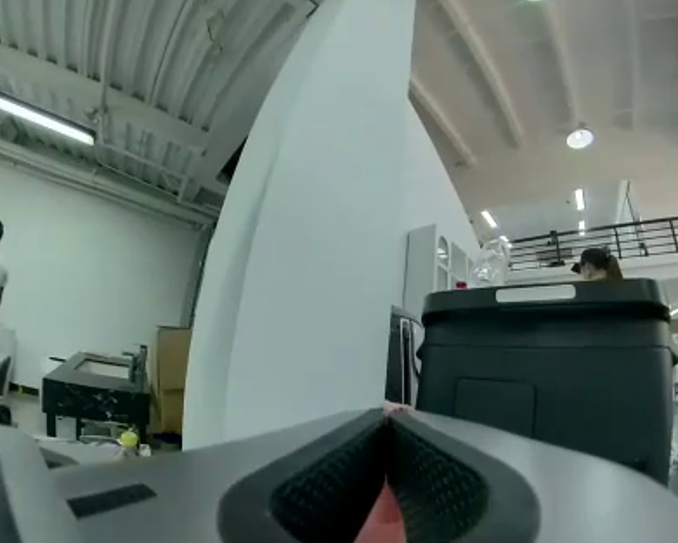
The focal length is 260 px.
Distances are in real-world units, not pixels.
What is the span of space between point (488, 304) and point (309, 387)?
311 mm

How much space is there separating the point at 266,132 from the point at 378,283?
29.2 cm

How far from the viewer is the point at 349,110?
1.302 ft

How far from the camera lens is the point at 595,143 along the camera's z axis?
336.2 cm

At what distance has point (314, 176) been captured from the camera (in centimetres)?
33.8

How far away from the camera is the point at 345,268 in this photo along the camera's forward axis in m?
0.36

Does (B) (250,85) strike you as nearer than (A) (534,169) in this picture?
Yes

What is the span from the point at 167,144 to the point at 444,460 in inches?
130.66

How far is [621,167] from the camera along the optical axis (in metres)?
3.07

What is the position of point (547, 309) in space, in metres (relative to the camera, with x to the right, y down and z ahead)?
(0.331, 0.060, 0.334)

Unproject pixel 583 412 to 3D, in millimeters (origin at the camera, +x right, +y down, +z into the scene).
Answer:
(378, 226, 268)

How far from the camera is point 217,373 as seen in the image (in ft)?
0.86

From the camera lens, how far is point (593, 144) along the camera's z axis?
3400mm

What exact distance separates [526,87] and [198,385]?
18.907 ft

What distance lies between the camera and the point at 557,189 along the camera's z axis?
4.13 m

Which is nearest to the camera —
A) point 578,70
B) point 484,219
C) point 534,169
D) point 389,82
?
point 389,82

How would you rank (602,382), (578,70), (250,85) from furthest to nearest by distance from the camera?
(578,70), (250,85), (602,382)

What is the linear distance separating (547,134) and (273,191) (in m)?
6.25

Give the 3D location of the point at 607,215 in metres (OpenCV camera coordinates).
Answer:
(5.400, -1.253, 3.587)

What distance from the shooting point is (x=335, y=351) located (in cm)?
32.8

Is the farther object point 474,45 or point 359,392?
point 474,45

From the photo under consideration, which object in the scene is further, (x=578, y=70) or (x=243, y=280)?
(x=578, y=70)

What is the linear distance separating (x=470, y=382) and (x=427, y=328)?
164 mm
